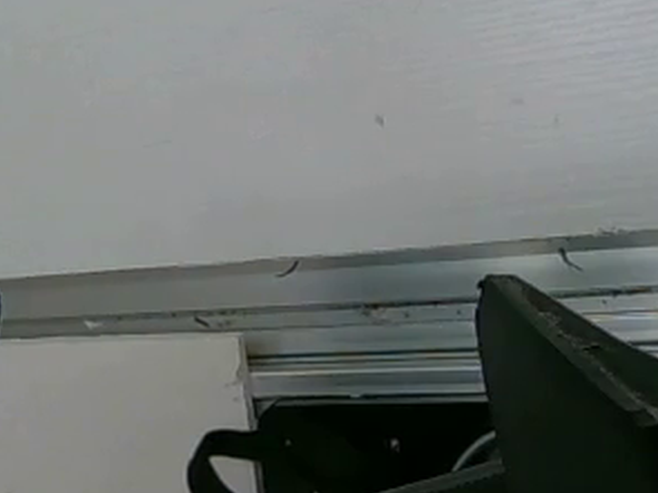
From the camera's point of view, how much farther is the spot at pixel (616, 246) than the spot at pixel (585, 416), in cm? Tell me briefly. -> Around 19.2 cm, I think.
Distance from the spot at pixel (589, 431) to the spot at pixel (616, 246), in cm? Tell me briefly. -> About 20.5 cm, straight-line.
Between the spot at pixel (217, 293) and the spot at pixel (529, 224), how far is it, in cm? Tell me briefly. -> approx 11.7 cm
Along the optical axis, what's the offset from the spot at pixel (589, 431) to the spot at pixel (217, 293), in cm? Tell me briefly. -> By about 23.2 cm.
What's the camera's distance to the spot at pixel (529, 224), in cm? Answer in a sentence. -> I'd estimate 29.9 cm.
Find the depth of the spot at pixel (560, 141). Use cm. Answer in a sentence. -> I'd estimate 29.2 cm.
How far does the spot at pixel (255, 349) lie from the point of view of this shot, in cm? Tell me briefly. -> Around 33.3 cm.
